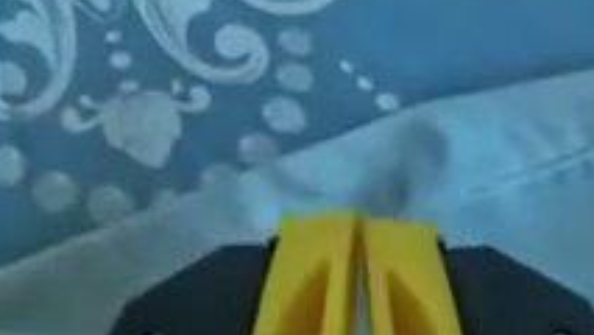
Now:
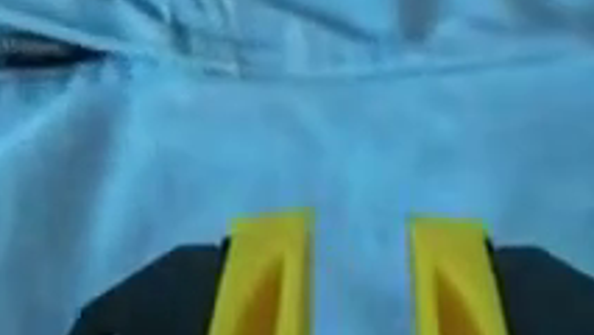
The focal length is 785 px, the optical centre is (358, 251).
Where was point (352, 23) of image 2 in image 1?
out of view
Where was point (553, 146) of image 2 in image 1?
out of view
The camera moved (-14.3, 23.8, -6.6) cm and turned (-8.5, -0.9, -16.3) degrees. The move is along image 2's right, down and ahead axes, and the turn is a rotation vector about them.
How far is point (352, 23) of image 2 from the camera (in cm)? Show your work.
Same point in image 1: out of view, so can't triangulate
Depth ≈ 31.7 cm
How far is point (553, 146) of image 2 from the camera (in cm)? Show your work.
Same point in image 1: out of view, so can't triangulate
Depth ≈ 32.7 cm
